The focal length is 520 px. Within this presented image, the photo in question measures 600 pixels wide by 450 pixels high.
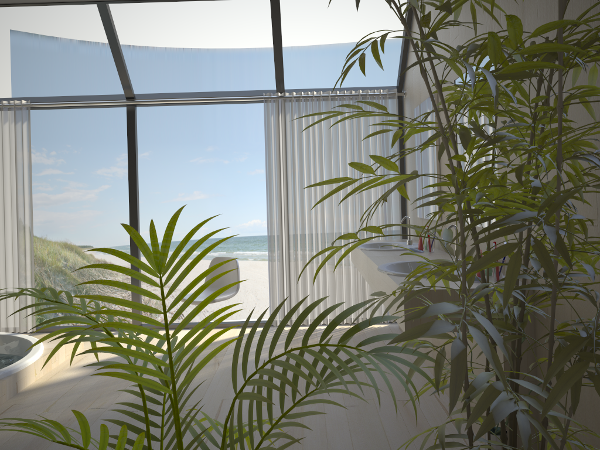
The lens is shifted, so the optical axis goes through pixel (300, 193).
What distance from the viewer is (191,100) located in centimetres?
461

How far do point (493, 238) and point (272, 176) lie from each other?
3.87m

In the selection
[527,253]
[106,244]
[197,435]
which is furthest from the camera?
[106,244]

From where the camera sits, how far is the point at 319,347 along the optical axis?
402 cm

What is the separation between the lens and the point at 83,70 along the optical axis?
13.9m

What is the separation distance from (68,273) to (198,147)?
4.84m

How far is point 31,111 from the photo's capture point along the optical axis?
43.1 feet

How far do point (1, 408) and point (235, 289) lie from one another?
71.3 inches

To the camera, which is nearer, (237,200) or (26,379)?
(26,379)

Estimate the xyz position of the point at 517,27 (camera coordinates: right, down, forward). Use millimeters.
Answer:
(299, -228, 712)

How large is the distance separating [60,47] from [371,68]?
837 cm

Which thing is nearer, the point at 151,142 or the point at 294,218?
the point at 294,218

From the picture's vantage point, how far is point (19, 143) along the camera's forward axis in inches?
183

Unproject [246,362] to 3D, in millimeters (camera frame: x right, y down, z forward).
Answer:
(-104, 327, 1003)

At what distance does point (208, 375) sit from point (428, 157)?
2144mm

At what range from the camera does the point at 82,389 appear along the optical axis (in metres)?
3.26

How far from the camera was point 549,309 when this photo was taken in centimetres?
198

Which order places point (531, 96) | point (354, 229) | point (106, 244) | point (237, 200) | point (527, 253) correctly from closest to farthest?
point (527, 253), point (531, 96), point (354, 229), point (106, 244), point (237, 200)

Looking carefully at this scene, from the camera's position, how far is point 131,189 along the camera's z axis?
474 centimetres

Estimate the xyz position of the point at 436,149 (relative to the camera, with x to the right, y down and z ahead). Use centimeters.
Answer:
(93, -30, 352)

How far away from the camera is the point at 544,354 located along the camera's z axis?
204 centimetres

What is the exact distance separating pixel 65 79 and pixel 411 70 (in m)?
11.9

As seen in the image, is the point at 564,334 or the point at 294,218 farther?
the point at 294,218
